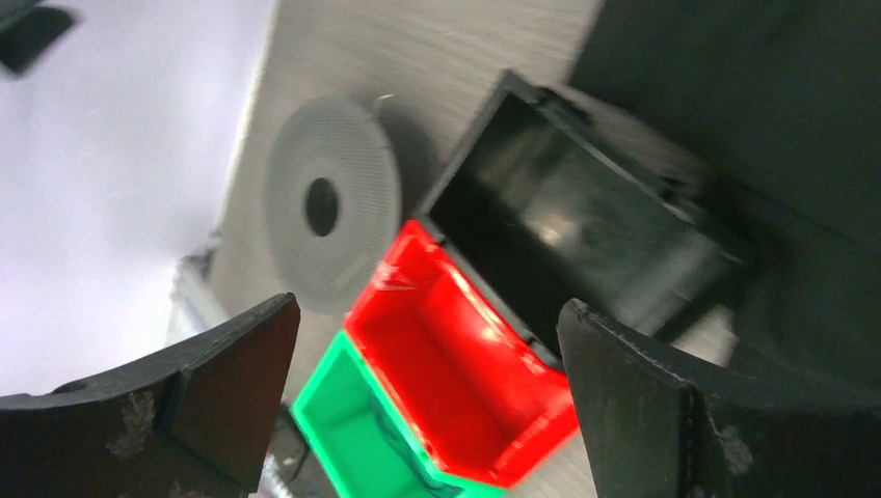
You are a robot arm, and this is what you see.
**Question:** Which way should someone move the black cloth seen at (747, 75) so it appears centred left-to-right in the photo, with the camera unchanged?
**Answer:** left

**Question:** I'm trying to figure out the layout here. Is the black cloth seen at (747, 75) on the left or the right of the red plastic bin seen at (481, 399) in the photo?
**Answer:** right

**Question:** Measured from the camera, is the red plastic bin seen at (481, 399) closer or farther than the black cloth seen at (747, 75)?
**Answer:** farther

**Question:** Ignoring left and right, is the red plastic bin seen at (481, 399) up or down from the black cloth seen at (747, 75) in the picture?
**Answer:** down

